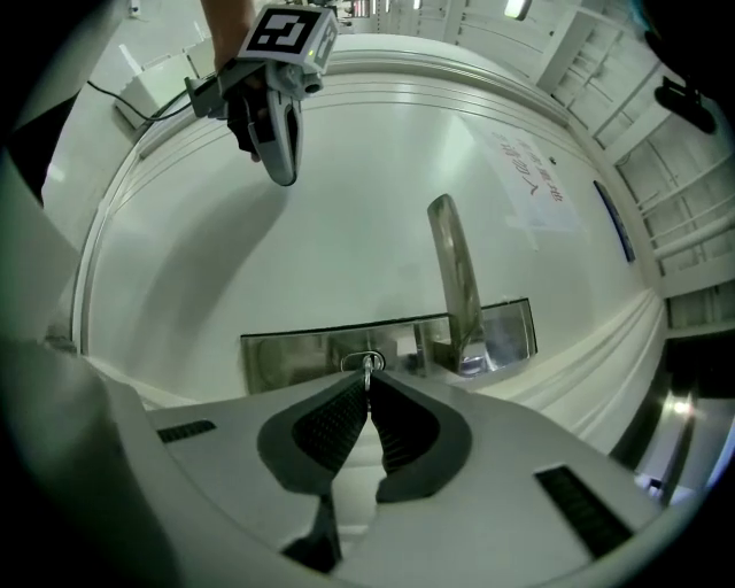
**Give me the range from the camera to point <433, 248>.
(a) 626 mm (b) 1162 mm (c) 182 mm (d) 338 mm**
(c)

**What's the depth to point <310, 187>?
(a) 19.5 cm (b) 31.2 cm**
(a)

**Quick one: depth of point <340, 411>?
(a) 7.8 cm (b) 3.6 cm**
(a)

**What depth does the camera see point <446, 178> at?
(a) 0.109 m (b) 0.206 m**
(b)

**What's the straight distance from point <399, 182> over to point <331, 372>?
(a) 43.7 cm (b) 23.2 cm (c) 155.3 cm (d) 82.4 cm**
(b)

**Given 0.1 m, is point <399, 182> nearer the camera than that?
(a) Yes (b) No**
(b)

